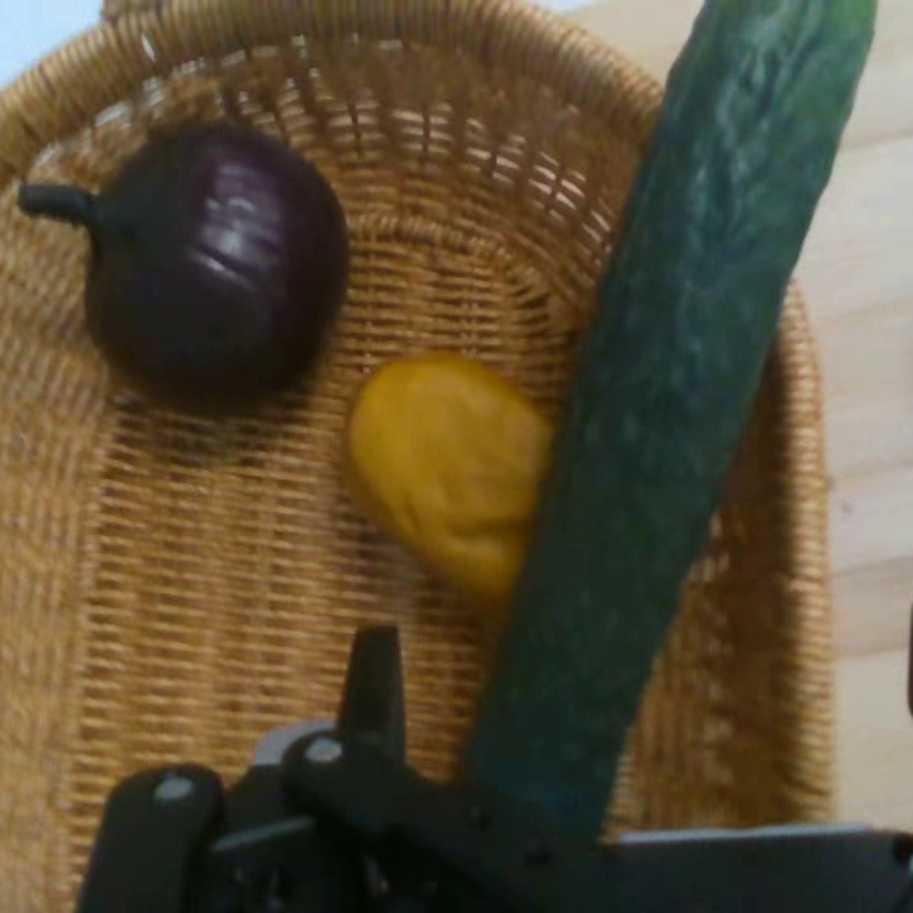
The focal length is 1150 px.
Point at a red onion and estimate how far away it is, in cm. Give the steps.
Location: (212, 257)
Opposite edges: (150, 136), (259, 398)
Apparent size = √((259 − 150)² + (398 − 136)²) = 284 px
Physical size ≈ 7.7 cm
Depth = focal length × physical size ÷ apparent size = 1150 × 7.7 ÷ 284 = 31.2 cm
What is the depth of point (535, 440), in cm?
28.5
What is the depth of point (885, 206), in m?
0.34
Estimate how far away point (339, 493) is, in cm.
34.9
